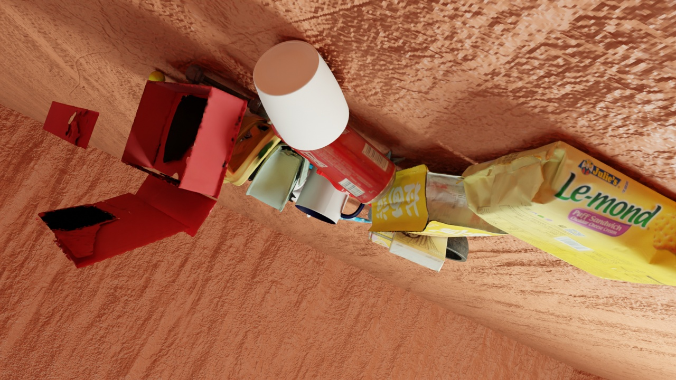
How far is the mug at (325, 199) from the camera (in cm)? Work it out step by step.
Edges: (301, 188), (343, 208)
Actual span ≈ 8.1 cm
Span in the image = √((343 − 301)² + (208 − 188)²) = 47 px
Focal length ≈ 480 px
Distance from the camera = focal length × actual span / span in the image = 480 × 8.1 / 47 = 82.7 cm
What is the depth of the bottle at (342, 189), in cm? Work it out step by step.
Edges: (316, 172), (363, 205)
Actual span ≈ 9.5 cm
Span in the image = √((363 − 316)² + (205 − 172)²) = 57 px
Distance from the camera = focal length × actual span / span in the image = 480 × 9.5 / 57 = 80.0 cm
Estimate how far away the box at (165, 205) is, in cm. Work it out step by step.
Edges: (43, 128), (240, 128)
Actual span ≈ 25.8 cm
Span in the image = 240 − 43 = 197 px
Distance from the camera = focal length × actual span / span in the image = 480 × 25.8 / 197 = 62.9 cm
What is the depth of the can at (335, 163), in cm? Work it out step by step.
Edges: (287, 143), (394, 178)
Actual span ≈ 14.2 cm
Span in the image = √((394 − 287)² + (178 − 143)²) = 113 px
Distance from the camera = focal length × actual span / span in the image = 480 × 14.2 / 113 = 60.3 cm
